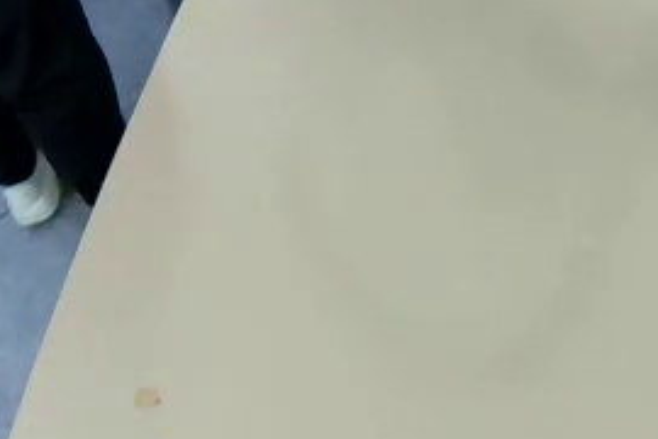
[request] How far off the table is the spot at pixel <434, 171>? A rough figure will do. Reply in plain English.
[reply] Its height is 0 in.
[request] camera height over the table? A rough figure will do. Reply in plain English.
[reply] The camera is at 21 in.
